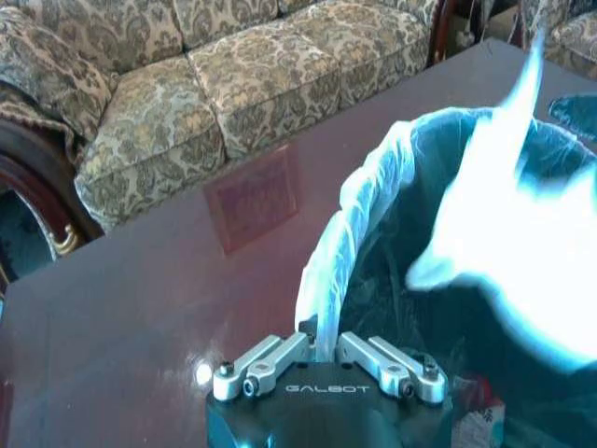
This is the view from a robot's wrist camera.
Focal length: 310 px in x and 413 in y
Who is nearer to the camera, the point at x=173, y=371 or the point at x=494, y=154?
The point at x=494, y=154
Who is nearer to the camera, the point at x=174, y=368 or the point at x=483, y=70?
The point at x=174, y=368
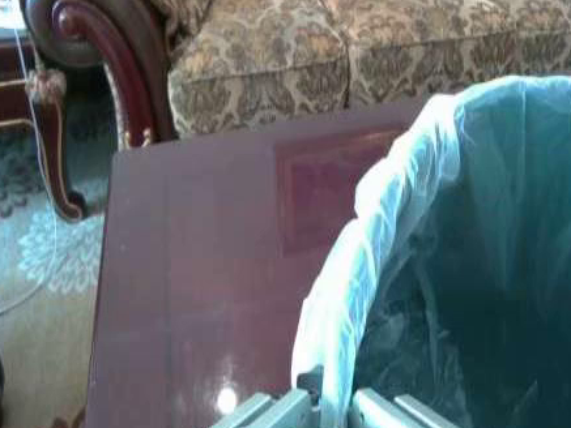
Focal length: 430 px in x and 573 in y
Who is nearer to the camera, the point at x=197, y=123 or the point at x=195, y=279?
The point at x=195, y=279
